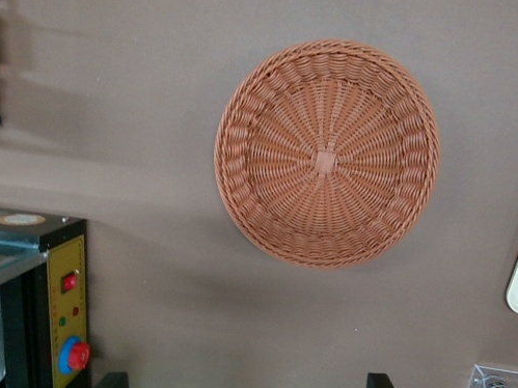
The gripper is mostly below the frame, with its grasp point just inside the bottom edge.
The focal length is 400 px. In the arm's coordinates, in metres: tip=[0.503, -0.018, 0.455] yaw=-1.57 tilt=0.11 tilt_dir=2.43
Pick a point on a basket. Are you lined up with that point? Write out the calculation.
Basket: pixel (327, 154)
Going straight down, the gripper lands at: (292, 211)
Offset right in the image ~ 0.049 m
Offset up in the image ~ 0.081 m
Image right, in the arm's axes = (cos(yaw), sin(yaw)) = (cos(-1.57), sin(-1.57)) = (0.001, -1.000)
Image up, in the arm's axes = (-sin(yaw), cos(yaw)) = (1.000, 0.001)
Move = offset right * image right + offset up * image up = 0.049 * (0.001, -1.000) + 0.081 * (1.000, 0.001) = (0.081, -0.049) m
Target = tip + move = (0.503, -0.018) + (0.081, -0.049) = (0.584, -0.067) m
Distance to move = sqrt(0.081**2 + (-0.049)**2) = 0.095 m
Lined up (within 0.02 m)? 0.095 >= 0.02, so no
